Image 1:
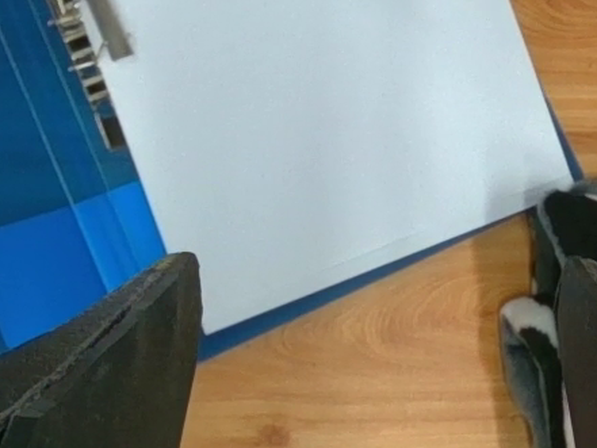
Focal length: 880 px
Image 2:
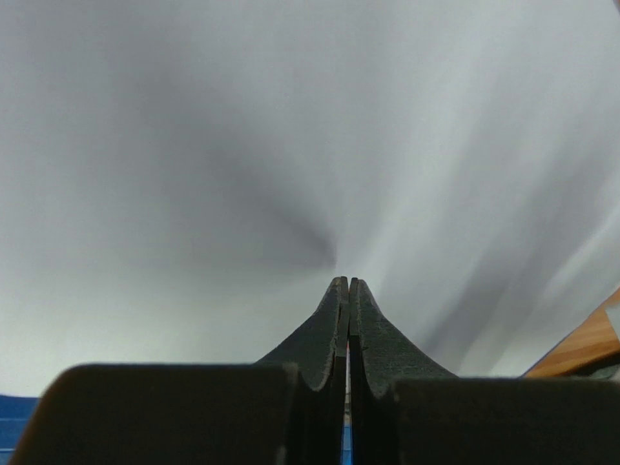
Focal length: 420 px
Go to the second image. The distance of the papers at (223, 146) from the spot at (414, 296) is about 118mm.
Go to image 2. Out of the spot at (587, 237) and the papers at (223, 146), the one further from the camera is the spot at (587, 237).
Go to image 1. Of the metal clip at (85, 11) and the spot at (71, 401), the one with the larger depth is the metal clip at (85, 11).
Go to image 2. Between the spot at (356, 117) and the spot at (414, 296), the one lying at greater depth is the spot at (414, 296).
